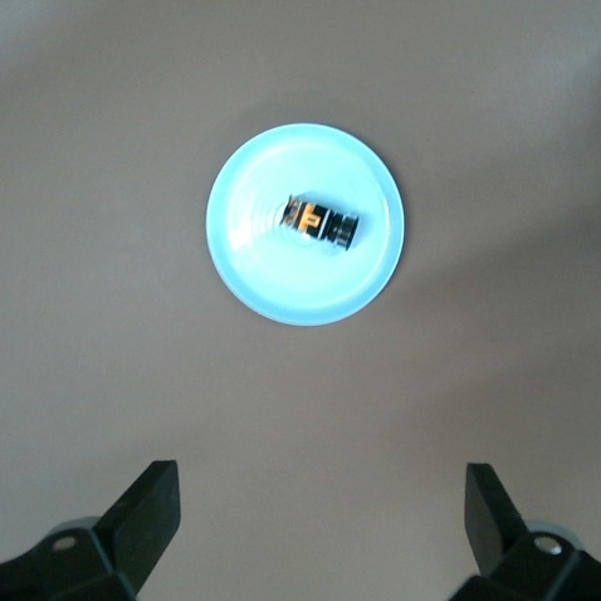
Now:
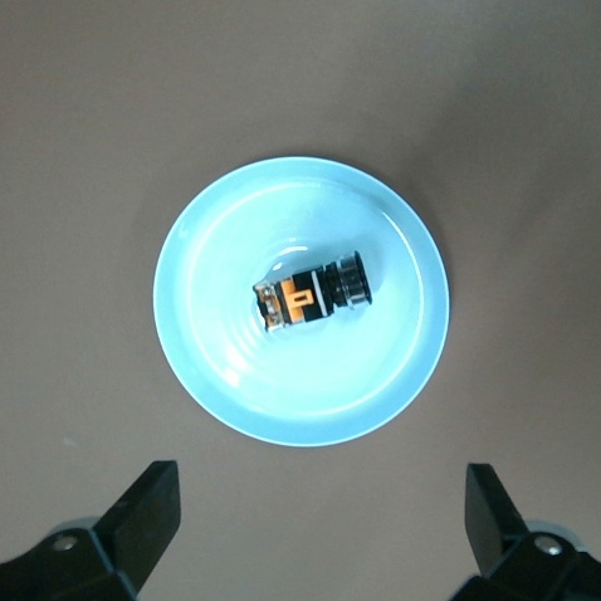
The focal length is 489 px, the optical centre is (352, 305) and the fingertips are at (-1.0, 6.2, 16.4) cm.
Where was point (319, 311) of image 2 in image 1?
[316, 234]
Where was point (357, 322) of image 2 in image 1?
[331, 257]
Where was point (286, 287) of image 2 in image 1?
[308, 207]
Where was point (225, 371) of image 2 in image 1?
[233, 233]
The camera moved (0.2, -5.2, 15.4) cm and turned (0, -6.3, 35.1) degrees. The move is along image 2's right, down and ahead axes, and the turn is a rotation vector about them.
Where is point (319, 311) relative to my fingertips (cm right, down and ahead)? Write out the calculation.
Match in image 1: (316, 234)
Lens distortion: small
Corrected for the turn = (316, 234) rotated by (0, 6.3, -35.1) degrees = (332, 252)
Parallax in y = 252 - 311 = -59 px
Pixels from centre = 252 - 305 = -53 px
Depth = (focal length * move down - pixels from centre * move ahead) / parallax = (489 * (-5.2) - (-53) * 15.4) / (-59) = (-2542.8 - (-816.2)) / (-59) = -1726.6 / (-59) = 29.3 cm
Right of the camera = (x - centre x) * depth / focal length = (319 - 352) * 29.3 / 489 = -2.0 cm
Down from the camera = (y - centre y) * depth / focal length = (311 - 305) * 29.3 / 489 = 0.4 cm
From the fingertips = (right, down, depth) - fingertips = (-2.0, 0.4, 29.3) - (-1.0, 6.2, 16.4) = (-1.0, -5.8, 12.9) cm
Between the fingers? no
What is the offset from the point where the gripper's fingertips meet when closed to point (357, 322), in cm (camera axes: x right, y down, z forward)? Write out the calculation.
Match in image 1: (331, 257)
Lens distortion: small
Corrected for the turn = (331, 257) rotated by (0, 6.3, -35.1) degrees = (358, 262)
Parallax in y = 262 - 322 = -60 px
Pixels from centre = 262 - 305 = -43 px
Depth = (focal length * move down - pixels from centre * move ahead) / parallax = (489 * (-5.2) - (-43) * 15.4) / (-60) = (-2542.8 - (-662.2)) / (-60) = -1880.6 / (-60) = 31.3 cm
Right of the camera = (x - centre x) * depth / focal length = (357 - 352) * 31.3 / 489 = 0.3 cm
Down from the camera = (y - centre y) * depth / focal length = (322 - 305) * 31.3 / 489 = 1.1 cm
From the fingertips = (right, down, depth) - fingertips = (0.3, 1.1, 31.3) - (-1.0, 6.2, 16.4) = (1.3, -5.1, 14.9) cm
Between the fingers? no
